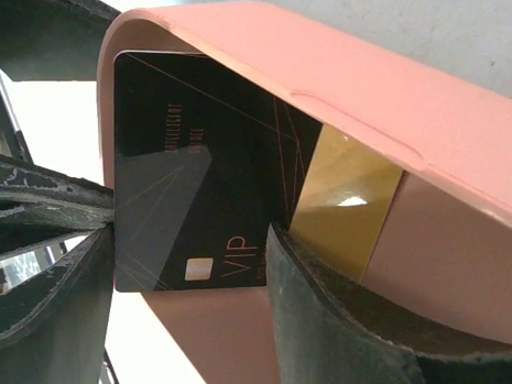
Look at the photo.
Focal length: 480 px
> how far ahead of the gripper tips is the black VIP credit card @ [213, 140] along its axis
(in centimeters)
approximately 0.7 cm
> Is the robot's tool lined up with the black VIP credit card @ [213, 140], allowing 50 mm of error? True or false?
true
